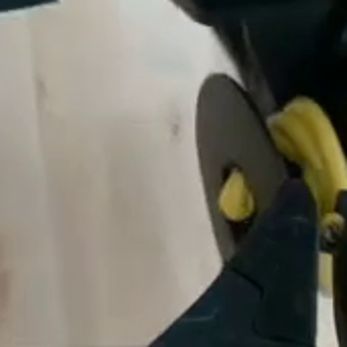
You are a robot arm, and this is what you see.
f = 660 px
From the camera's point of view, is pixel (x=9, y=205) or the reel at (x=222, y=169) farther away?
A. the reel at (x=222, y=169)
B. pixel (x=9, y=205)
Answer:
B
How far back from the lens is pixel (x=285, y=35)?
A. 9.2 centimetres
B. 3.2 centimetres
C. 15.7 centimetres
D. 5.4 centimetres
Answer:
C
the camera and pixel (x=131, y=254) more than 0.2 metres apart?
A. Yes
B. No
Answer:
A
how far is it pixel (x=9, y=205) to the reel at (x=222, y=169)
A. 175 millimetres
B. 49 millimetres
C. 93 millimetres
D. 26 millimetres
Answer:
C
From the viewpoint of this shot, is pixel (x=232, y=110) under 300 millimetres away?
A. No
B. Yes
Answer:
B
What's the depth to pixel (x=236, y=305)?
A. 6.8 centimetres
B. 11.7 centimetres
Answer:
A
